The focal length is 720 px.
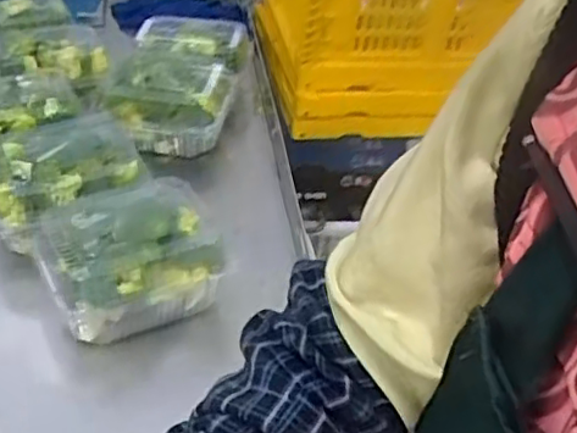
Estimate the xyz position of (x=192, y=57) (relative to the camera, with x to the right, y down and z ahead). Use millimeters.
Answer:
(-131, -215, 960)

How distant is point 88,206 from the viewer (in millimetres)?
667

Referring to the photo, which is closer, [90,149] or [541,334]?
[541,334]

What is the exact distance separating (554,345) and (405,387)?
102 mm

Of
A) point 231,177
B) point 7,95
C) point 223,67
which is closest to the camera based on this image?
point 7,95

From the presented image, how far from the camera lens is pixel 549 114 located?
23.1cm

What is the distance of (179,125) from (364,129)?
0.41 meters

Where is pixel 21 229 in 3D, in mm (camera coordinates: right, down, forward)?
(-274, 15, 708)

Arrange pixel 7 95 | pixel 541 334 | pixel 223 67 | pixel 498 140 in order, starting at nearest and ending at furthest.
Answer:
pixel 541 334, pixel 498 140, pixel 7 95, pixel 223 67

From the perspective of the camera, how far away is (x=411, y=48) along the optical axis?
114.3cm

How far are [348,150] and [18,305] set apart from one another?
63.6 centimetres

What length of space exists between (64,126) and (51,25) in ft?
1.01

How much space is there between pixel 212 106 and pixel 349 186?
1.261ft

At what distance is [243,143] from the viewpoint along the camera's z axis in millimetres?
1067

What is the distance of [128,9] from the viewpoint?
4.097ft

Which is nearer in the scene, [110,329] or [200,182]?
[110,329]

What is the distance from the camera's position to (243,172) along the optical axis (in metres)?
1.07

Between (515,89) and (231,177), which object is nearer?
(515,89)

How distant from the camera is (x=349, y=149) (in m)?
1.20

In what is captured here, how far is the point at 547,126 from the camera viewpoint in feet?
0.76

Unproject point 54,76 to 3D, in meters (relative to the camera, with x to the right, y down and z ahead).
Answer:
(-0.311, -0.187, 0.919)

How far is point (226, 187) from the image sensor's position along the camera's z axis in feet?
3.48

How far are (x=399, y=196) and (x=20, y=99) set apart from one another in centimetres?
67.3
